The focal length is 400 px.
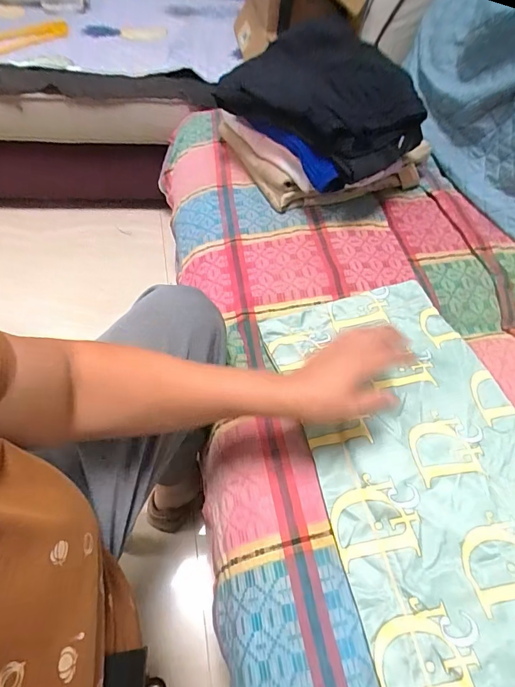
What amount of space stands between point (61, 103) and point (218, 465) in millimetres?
1012

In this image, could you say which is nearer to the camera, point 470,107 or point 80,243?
point 470,107

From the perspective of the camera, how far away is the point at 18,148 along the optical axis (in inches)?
48.49

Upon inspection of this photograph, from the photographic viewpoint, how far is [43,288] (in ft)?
3.844

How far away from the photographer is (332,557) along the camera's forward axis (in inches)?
16.73

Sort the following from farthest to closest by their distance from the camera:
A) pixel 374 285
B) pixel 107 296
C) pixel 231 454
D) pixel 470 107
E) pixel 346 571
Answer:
1. pixel 107 296
2. pixel 470 107
3. pixel 374 285
4. pixel 231 454
5. pixel 346 571

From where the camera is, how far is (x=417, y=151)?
0.764 m

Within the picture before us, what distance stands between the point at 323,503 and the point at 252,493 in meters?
0.085

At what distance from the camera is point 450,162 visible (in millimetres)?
830

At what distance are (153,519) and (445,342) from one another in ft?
1.964

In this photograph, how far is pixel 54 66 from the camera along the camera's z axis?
39.43 inches

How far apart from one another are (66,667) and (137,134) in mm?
1204

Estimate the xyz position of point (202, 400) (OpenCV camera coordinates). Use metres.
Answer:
(-0.053, 0.055, 0.383)

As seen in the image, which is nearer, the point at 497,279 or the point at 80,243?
the point at 497,279

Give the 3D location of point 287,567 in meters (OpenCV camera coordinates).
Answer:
(0.032, 0.240, 0.424)

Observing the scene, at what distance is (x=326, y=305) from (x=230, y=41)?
3.045 ft

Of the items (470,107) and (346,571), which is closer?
(346,571)

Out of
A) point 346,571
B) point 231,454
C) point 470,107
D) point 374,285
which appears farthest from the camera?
point 470,107

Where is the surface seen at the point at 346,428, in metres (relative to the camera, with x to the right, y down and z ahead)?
(0.108, 0.104, 0.482)

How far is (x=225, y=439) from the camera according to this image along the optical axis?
53.4 cm

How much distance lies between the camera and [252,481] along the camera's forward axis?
0.480 meters

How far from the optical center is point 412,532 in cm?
41.7

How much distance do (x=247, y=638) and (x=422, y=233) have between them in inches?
26.99
